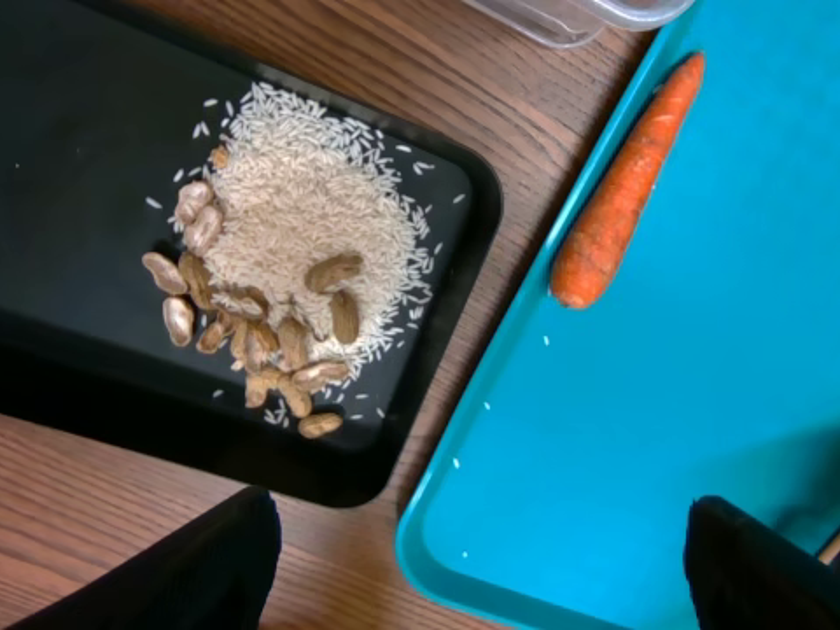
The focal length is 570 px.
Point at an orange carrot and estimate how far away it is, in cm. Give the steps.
Location: (594, 247)
Edge pixels: (565, 305), (689, 57)
Apparent size = sqrt((689 - 565)^2 + (305 - 57)^2) = 277 px
Physical size ≈ 12.7 cm
Depth = focal length * physical size / apparent size = 570 * 12.7 / 277 = 26.1 cm
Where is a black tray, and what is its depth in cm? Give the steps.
Location: (69, 84)
Edge pixels: (117, 443), (228, 51)
Apparent size = sqrt((228 - 117)^2 + (443 - 51)^2) = 407 px
Physical size ≈ 18.6 cm
Depth = focal length * physical size / apparent size = 570 * 18.6 / 407 = 26.0 cm
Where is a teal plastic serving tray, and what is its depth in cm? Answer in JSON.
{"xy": [826, 287], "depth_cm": 30.8}
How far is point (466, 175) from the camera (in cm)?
27.2
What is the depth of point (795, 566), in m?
0.068
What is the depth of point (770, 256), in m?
0.300
